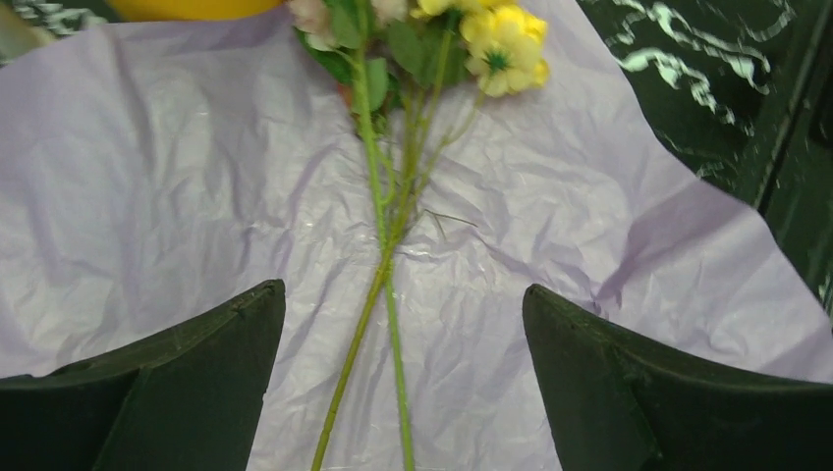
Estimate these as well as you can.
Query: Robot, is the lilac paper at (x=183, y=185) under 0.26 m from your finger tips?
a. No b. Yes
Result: b.
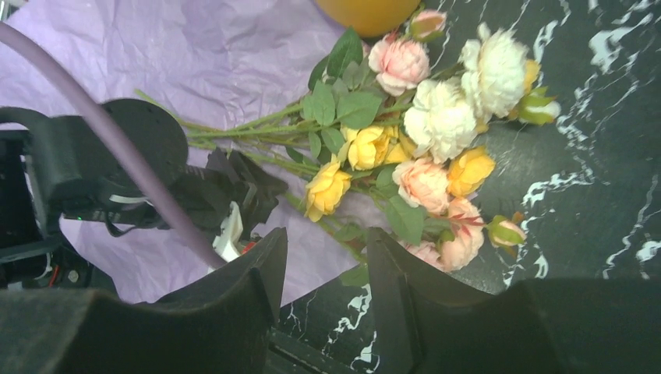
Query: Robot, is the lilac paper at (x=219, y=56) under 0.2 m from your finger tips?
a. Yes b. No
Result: b.
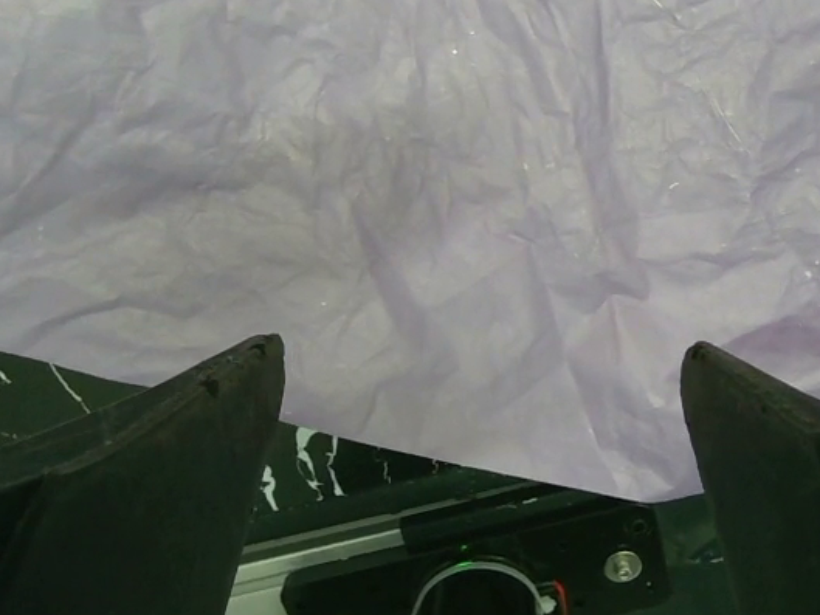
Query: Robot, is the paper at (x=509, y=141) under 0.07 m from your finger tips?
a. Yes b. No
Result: b.
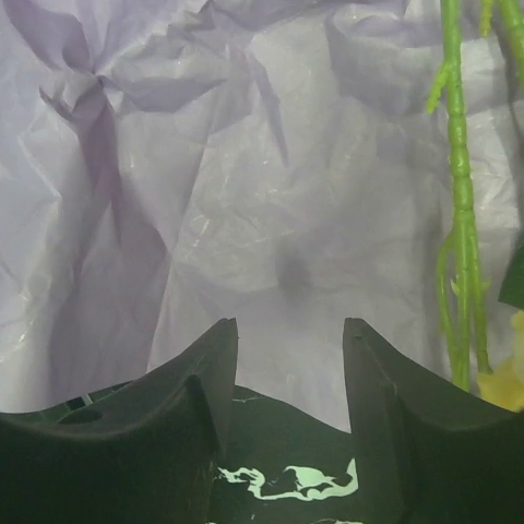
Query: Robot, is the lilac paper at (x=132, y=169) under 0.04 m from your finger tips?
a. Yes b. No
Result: b.
